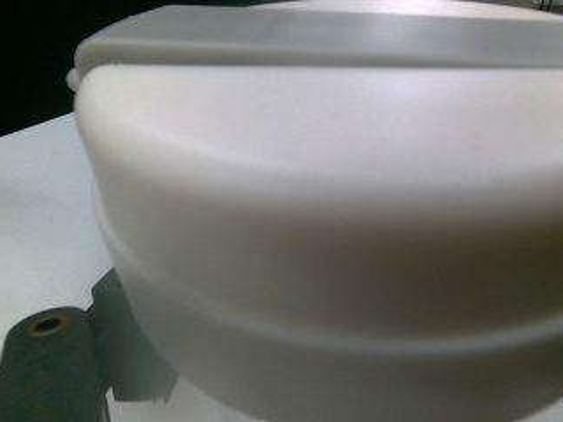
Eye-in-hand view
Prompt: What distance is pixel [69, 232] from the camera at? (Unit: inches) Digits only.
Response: 10.8

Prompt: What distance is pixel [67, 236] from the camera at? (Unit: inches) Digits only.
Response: 10.7

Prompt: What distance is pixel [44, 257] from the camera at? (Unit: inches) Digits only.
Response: 10.1

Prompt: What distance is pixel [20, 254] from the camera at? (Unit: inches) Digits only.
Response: 10.3

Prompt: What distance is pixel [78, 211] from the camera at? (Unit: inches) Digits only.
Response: 11.6

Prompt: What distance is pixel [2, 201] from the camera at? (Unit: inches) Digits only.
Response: 12.5

